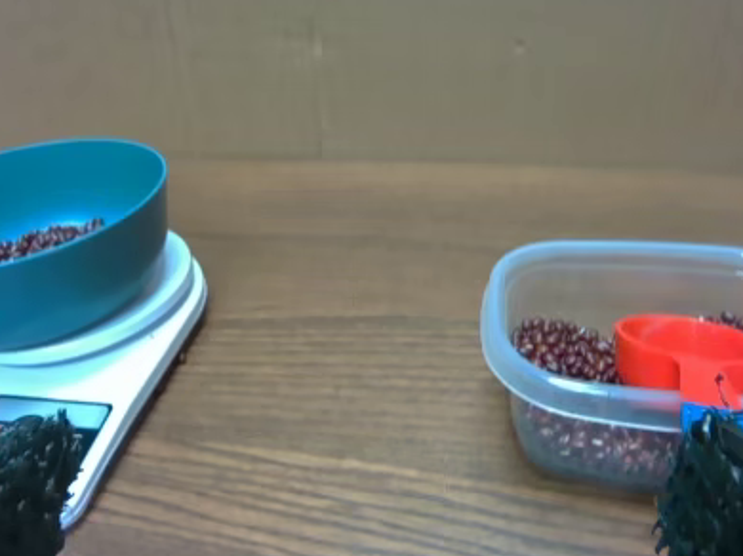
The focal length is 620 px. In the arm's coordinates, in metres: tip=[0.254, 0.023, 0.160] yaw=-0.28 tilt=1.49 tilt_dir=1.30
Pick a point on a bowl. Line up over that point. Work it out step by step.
Bowl: pixel (8, 305)
Going straight down, the gripper lands: below the picture
Error right in the picture ≈ -0.185 m
Error up in the picture ≈ 0.173 m
Picture right, in the arm's axes = (cos(yaw), sin(yaw)) = (cos(-0.28), sin(-0.28)) = (0.961, -0.276)
Picture up, in the arm's axes = (-sin(yaw), cos(yaw)) = (0.276, 0.961)
Move = error right × picture right + error up × picture up = -0.185 × (0.961, -0.276) + 0.173 × (0.276, 0.961) = (-0.130, 0.217) m
New position = tip + move = (0.254, 0.023) + (-0.130, 0.217) = (0.124, 0.240) m
Length of the move = √((-0.130)² + 0.217²) = 0.253 m
Already lined up (within 0.02 m)? 0.253 ≥ 0.02, so no
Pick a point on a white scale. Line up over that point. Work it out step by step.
White scale: pixel (92, 376)
Going straight down, the gripper lands: below the picture
Error right in the picture ≈ -0.162 m
Error up in the picture ≈ 0.182 m
Picture right, in the arm's axes = (cos(yaw), sin(yaw)) = (cos(-0.28), sin(-0.28)) = (0.961, -0.276)
Picture up, in the arm's axes = (-sin(yaw), cos(yaw)) = (0.276, 0.961)
Move = error right × picture right + error up × picture up = -0.162 × (0.961, -0.276) + 0.182 × (0.276, 0.961) = (-0.105, 0.220) m
New position = tip + move = (0.254, 0.023) + (-0.105, 0.220) = (0.149, 0.243) m
Length of the move = √((-0.105)² + 0.220²) = 0.244 m
Already lined up (within 0.02 m)? 0.244 ≥ 0.02, so no
